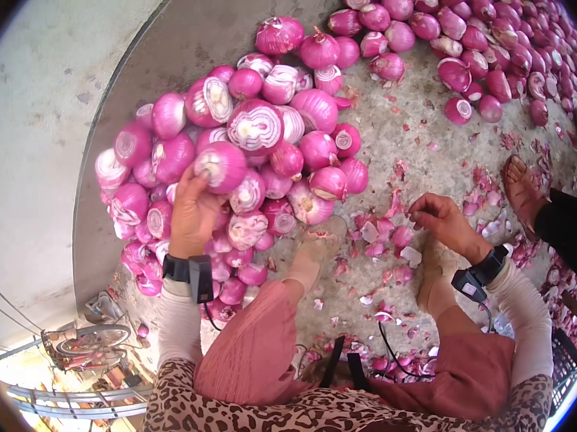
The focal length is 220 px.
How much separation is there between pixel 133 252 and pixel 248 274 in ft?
1.00

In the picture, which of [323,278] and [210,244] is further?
[323,278]

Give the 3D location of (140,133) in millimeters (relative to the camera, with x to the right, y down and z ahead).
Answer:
(-284, -154, 332)

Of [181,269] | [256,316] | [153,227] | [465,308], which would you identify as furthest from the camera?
[465,308]

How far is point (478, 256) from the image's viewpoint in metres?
0.23

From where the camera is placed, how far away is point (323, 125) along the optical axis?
40.6cm

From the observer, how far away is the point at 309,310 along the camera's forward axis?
596mm

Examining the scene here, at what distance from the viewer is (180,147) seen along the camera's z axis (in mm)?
349

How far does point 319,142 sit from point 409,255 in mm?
337

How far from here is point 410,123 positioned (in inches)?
16.38

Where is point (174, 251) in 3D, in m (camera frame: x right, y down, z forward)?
(-0.167, 0.053, 0.292)

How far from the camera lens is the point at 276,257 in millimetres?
595

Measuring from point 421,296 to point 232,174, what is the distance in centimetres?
50.1

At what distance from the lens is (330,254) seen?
0.50m

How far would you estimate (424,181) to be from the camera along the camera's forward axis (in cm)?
42.8

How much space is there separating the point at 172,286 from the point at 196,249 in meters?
0.07

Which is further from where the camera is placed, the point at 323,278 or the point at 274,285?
the point at 323,278

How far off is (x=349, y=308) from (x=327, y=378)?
0.22 m

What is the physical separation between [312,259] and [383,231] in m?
0.17

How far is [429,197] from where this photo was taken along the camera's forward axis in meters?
0.30

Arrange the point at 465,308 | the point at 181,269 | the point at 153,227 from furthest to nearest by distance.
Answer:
1. the point at 465,308
2. the point at 153,227
3. the point at 181,269

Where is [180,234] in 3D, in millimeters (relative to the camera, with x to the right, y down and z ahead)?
(-152, 27, 286)

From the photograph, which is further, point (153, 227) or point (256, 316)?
point (153, 227)
